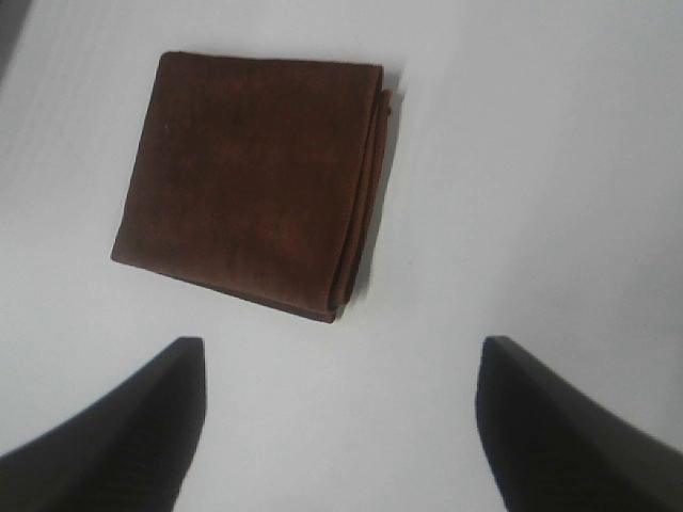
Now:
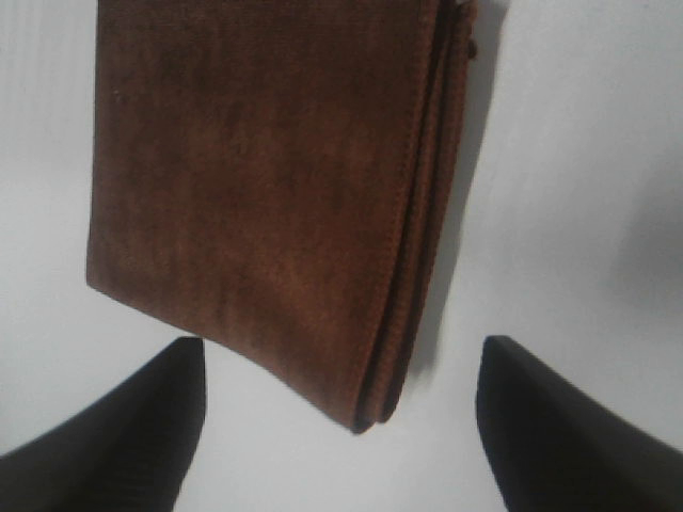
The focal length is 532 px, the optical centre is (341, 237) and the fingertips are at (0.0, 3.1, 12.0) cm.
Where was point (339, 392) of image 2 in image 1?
[317, 289]
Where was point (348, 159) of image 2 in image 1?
[324, 160]
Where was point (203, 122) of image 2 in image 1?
[230, 143]
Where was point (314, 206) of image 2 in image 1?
[302, 188]
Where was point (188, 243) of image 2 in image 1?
[209, 219]
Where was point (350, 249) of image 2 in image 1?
[324, 211]
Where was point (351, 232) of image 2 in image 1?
[325, 201]
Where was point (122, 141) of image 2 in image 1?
[165, 156]
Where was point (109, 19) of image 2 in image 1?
[169, 86]
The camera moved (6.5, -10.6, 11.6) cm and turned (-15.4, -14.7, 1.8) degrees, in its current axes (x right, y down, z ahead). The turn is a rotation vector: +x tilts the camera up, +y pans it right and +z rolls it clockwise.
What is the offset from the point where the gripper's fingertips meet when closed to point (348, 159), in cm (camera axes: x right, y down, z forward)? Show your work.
Match in image 1: (324, 160)
Lens distortion: small
Corrected for the turn = (324, 160) rotated by (15.4, 14.7, -1.8) degrees = (463, -2)
Parallax in y = -2 - 159 = -161 px
Pixels from centre = -2 - 237 = -239 px
Depth = (focal length · move down - pixels from centre · move ahead) / parallax = (532 · (-10.6) - (-239) · 11.6) / (-161) = (-5639.2 - (-2772.4)) / (-161) = -2866.8 / (-161) = 17.8 cm
Right of the camera = (x - centre x) · depth / focal length = (348 - 341) · 17.8 / 532 = 0.2 cm
Down from the camera = (y - centre y) · depth / focal length = (159 - 237) · 17.8 / 532 = -2.6 cm
From the fingertips = (right, down, depth) - fingertips = (0.2, -2.6, 17.8) - (0.0, 3.1, 12.0) = (0.2, -5.7, 5.8) cm
Would the fingertips close on that exact spot? no
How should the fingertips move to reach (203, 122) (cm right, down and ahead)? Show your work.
Match in image 1: (230, 143)
Lens distortion: small
Corrected for the turn = (230, 143) rotated by (15.4, 14.7, -1.8) degrees = (360, -11)
Parallax in x = 360 - 203 = 157 px
Pixels from centre = 360 - 341 = 19 px
Depth = (focal length · move right - pixels from centre · move ahead) / parallax = (532 · 6.5 - 19 · 11.6) / 157 = (3458 - 220.4) / 157 = 3237.6 / 157 = 20.6 cm
Right of the camera = (x - centre x) · depth / focal length = (203 - 341) · 20.6 / 532 = -5.3 cm
Down from the camera = (y - centre y) · depth / focal length = (122 - 237) · 20.6 / 532 = -4.5 cm
From the fingertips = (right, down, depth) - fingertips = (-5.3, -4.5, 20.6) - (0.0, 3.1, 12.0) = (-5.3, -7.6, 8.6) cm
Would the fingertips close on that exact spot? no
